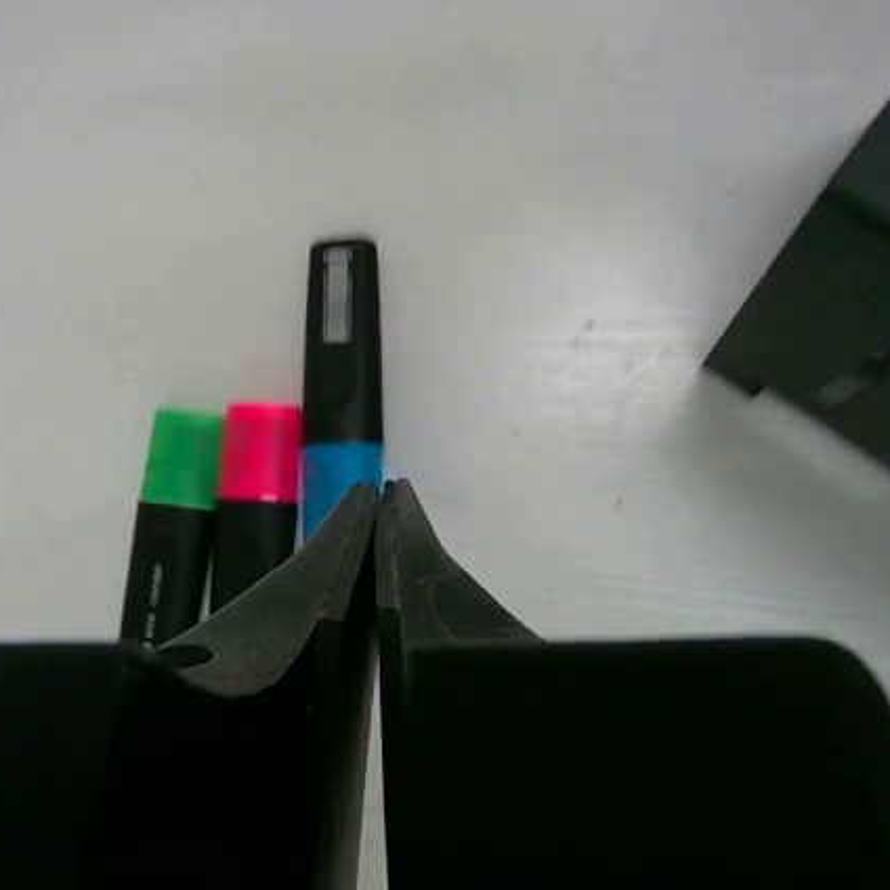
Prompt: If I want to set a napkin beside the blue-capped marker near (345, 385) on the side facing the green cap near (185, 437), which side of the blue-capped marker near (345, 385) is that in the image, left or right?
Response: Left.

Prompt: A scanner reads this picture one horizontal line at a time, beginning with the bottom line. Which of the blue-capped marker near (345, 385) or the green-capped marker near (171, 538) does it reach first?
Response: The green-capped marker.

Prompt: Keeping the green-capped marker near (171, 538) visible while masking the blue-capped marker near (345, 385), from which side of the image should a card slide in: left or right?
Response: Right.

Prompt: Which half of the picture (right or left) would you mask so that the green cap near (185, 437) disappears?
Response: Left.

